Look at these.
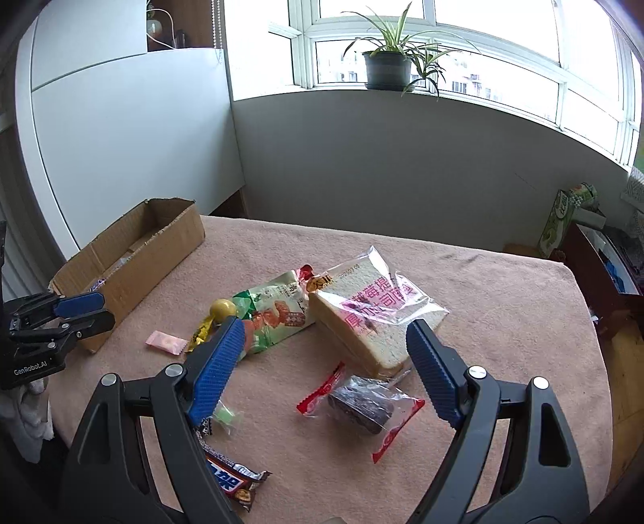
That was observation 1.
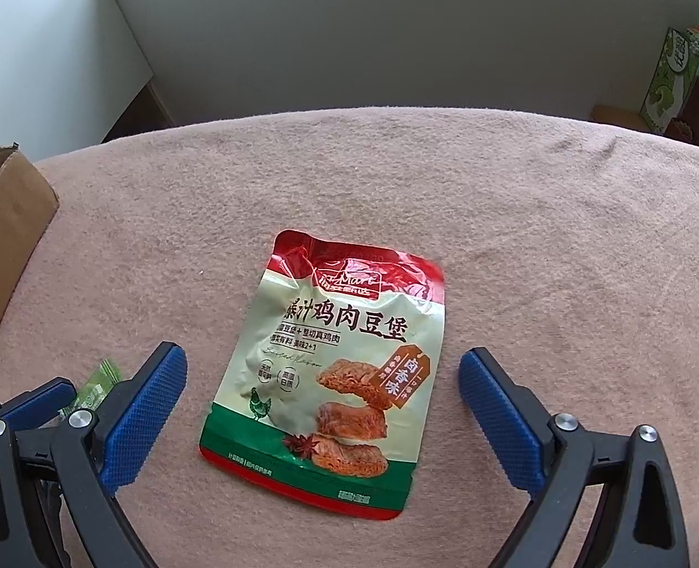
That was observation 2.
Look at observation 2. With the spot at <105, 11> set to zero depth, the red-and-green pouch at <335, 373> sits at -24.3 cm.
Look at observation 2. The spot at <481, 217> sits 14.2 cm from the camera.
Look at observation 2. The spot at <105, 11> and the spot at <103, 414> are 71.7 cm apart.
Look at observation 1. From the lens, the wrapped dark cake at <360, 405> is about 13.9 cm away.
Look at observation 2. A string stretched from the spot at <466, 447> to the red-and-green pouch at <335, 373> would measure 5.3 cm.
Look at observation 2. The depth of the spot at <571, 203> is 13.9 cm.
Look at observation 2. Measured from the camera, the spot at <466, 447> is 10.4 cm away.
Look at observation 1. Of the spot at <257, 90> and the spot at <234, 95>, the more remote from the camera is the spot at <257, 90>.
